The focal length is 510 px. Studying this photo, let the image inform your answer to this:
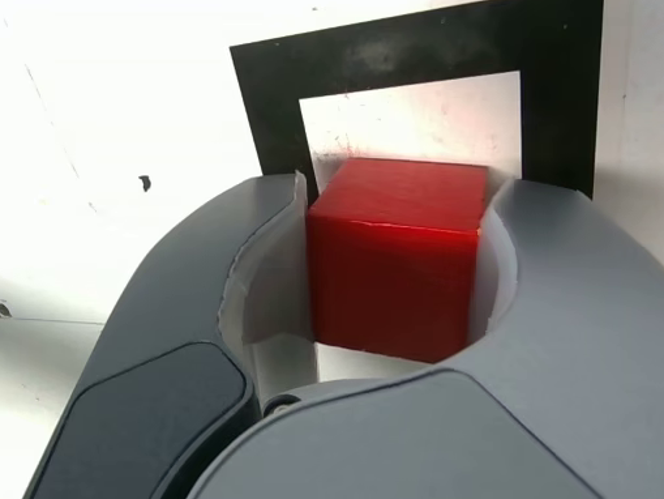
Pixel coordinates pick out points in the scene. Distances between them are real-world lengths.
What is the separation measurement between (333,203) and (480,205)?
0.116 ft

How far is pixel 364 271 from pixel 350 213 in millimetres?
14

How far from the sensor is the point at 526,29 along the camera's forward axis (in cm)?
12.6

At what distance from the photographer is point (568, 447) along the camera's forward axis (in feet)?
0.186

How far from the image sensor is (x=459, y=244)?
0.115 metres

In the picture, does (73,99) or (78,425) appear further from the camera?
(73,99)

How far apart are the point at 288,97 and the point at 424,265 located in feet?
0.223

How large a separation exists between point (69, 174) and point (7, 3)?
62 mm

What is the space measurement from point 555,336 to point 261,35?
0.115m

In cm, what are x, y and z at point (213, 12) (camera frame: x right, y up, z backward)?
(-3.4, 6.9, -14.2)

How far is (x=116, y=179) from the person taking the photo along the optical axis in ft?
0.605

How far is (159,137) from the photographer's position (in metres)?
0.170

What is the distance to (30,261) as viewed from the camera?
0.733 ft

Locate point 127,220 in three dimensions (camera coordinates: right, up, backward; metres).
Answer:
(-0.080, 0.011, -0.194)

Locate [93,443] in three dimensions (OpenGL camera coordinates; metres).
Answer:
(-0.030, -0.025, -0.064)

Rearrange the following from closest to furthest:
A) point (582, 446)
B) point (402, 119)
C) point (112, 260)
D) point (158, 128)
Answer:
point (582, 446) < point (402, 119) < point (158, 128) < point (112, 260)

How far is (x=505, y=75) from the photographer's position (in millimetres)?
133

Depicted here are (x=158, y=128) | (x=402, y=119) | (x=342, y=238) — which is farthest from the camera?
(x=158, y=128)

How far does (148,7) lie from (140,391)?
123 millimetres

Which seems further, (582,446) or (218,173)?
(218,173)

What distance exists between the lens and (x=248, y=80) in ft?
0.495

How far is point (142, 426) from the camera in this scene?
0.065 m
